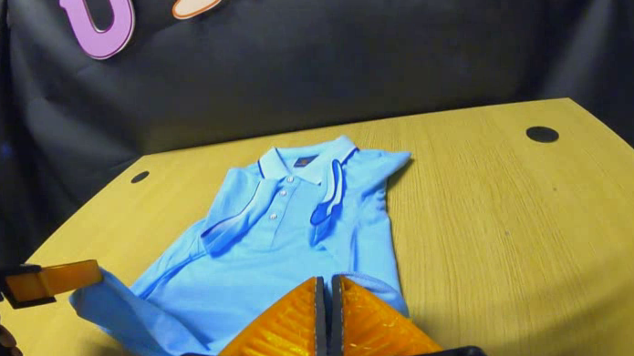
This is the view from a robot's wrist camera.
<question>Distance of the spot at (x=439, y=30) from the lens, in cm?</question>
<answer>Approximately 42.0 cm.</answer>
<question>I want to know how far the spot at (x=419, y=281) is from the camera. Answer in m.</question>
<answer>Its depth is about 0.238 m.</answer>
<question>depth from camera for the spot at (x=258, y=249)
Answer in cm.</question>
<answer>Roughly 33.0 cm.</answer>
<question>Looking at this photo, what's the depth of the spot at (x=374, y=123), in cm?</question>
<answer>The spot at (x=374, y=123) sits about 54.5 cm away.</answer>
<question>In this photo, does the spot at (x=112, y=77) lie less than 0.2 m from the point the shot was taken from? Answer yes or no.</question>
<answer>No</answer>
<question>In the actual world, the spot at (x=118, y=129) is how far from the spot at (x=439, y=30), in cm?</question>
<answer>It's about 82.5 cm.</answer>
